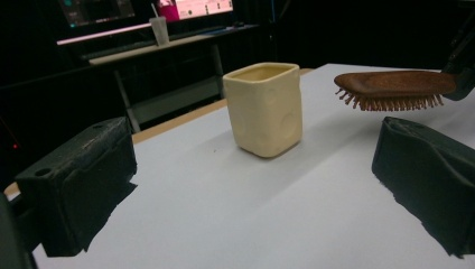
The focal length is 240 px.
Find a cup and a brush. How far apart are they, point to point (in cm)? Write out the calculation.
Cup: pixel (262, 94), depth ~ 28.4 cm
Brush: pixel (408, 90), depth ~ 29.4 cm
Difference in the image plane ~ 17.9 cm
Depth difference = 29.4 - 28.4 = 1.0 cm
Straight-line distance = sqrt(difference in the image plane**2 + depth difference**2) = sqrt(17.9**2 + 1.0**2) = 17.9 cm
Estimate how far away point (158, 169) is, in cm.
35.6
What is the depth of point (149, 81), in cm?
190.2
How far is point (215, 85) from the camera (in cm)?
198.2
